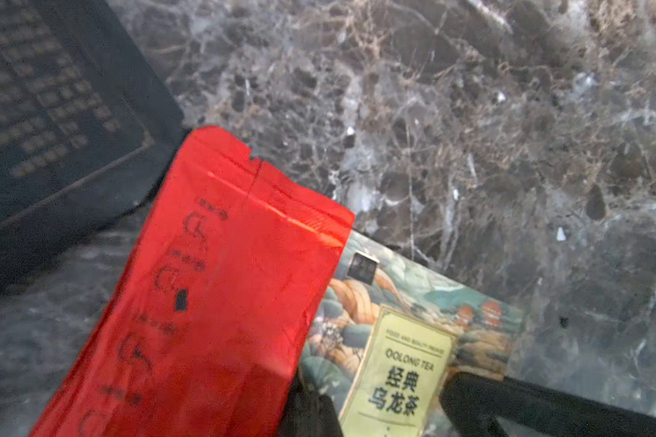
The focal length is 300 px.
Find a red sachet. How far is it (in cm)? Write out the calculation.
Location: (153, 433)
Opposite edges: (100, 321), (278, 420)
Size in the image = √((278 − 100)² + (420 − 321)²) = 204 px
True size ≈ 5.0 cm
Distance = focal length × true size ÷ size in the image = 300 × 5.0 ÷ 204 = 7.4 cm
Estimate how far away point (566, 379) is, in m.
0.148
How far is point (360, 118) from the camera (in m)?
0.102
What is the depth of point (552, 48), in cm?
13.5
